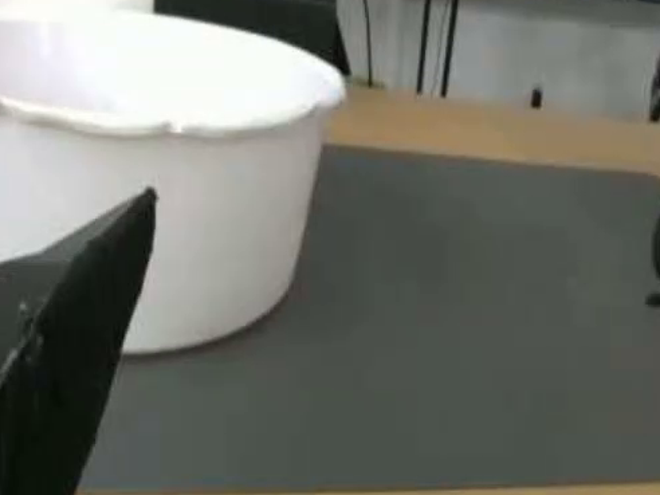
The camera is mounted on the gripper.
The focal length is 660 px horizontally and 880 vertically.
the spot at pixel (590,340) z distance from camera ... 377 mm
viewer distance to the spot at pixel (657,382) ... 349 mm
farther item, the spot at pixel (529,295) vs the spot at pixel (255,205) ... the spot at pixel (529,295)
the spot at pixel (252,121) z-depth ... 276 mm
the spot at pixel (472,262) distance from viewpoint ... 444 mm
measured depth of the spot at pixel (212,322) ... 314 mm
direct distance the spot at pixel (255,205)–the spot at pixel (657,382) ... 229 mm
